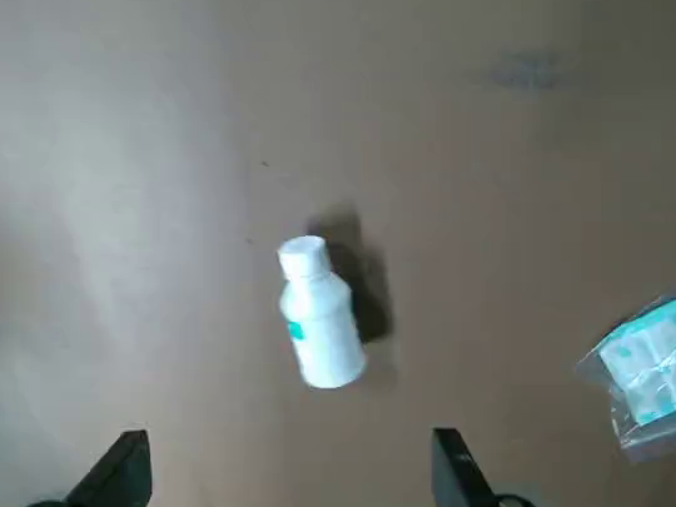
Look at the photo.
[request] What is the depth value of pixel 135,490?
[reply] 0.126 metres, roughly.
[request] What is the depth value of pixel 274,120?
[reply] 0.308 metres, roughly.
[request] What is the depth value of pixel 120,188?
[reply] 0.337 metres, roughly.
